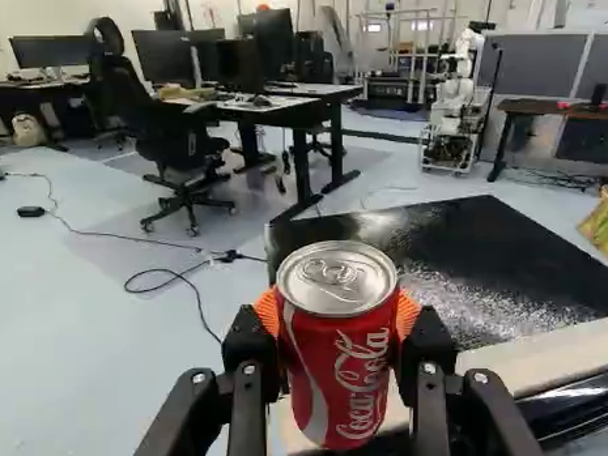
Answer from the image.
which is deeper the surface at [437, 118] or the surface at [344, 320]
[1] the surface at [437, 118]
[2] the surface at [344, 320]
[1]
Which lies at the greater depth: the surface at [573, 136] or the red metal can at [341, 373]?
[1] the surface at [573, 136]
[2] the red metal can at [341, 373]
[1]
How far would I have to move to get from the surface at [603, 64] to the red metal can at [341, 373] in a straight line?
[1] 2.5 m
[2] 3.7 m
[2]
